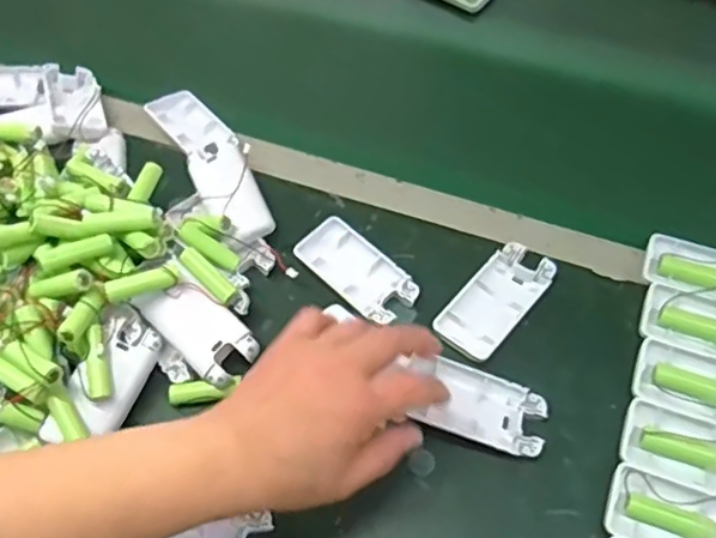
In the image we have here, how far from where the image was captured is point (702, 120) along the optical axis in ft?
1.992

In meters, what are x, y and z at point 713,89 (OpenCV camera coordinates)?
(0.316, -0.160, 0.628)

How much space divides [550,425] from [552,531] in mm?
67

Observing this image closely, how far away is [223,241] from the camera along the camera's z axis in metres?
0.525

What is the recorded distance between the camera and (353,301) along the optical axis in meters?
0.511

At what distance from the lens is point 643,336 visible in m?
0.486

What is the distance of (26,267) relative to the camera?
484 mm

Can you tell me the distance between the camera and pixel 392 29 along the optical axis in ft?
2.260

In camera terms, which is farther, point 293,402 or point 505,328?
point 505,328

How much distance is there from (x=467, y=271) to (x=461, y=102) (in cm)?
20.1

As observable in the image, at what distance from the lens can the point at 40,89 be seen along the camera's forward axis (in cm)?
62.8

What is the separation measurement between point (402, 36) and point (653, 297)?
1.151 feet

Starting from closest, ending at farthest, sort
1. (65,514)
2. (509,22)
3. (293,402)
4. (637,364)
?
(65,514) < (293,402) < (637,364) < (509,22)

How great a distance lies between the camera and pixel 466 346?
1.603 ft

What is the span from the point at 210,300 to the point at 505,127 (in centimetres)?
32.1

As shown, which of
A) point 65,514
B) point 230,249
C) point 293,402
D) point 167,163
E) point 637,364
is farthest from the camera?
point 167,163

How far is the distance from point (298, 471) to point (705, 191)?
1.415 feet

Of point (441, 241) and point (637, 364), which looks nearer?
point (637, 364)

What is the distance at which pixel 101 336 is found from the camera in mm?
456

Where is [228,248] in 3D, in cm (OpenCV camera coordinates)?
(-9.9, -1.5, 52.5)

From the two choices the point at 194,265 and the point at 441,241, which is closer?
the point at 194,265

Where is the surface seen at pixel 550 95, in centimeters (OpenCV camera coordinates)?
(17.4, -15.8, 63.7)

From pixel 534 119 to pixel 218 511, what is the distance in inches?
17.64
